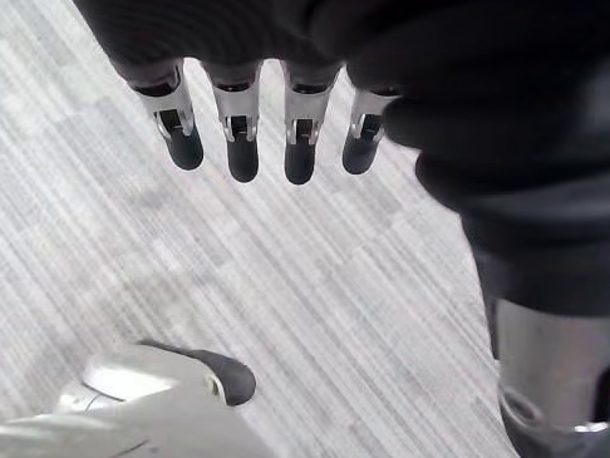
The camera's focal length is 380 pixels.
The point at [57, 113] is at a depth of 61.6 cm.
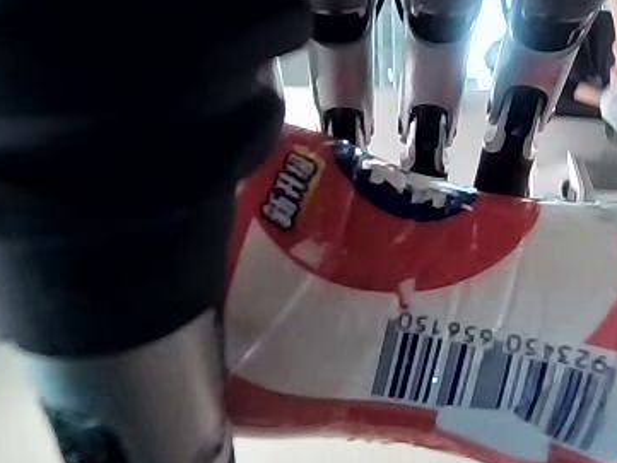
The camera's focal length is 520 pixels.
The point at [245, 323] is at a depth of 9.8 cm.
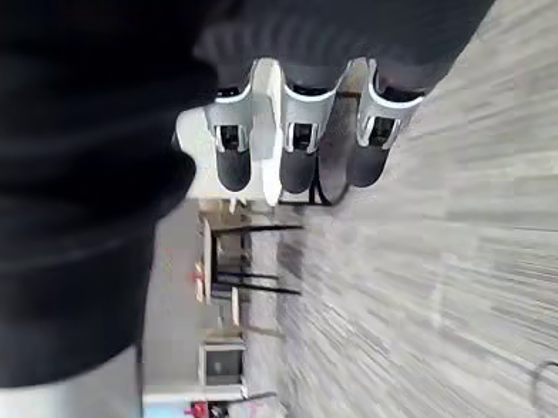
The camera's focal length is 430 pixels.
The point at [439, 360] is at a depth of 124.8 cm.
